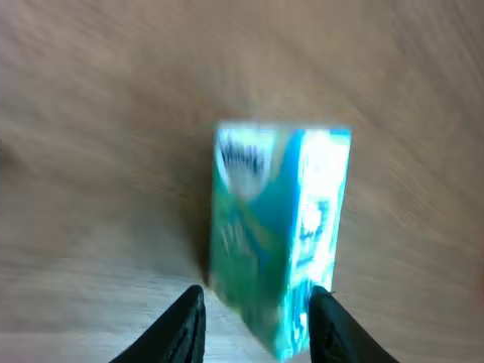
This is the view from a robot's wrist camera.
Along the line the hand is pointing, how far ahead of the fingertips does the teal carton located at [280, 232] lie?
5 mm.

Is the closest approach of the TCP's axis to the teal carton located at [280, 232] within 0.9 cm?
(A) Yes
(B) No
B

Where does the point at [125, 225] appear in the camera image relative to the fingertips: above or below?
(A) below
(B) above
B

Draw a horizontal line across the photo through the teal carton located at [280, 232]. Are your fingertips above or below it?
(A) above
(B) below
B

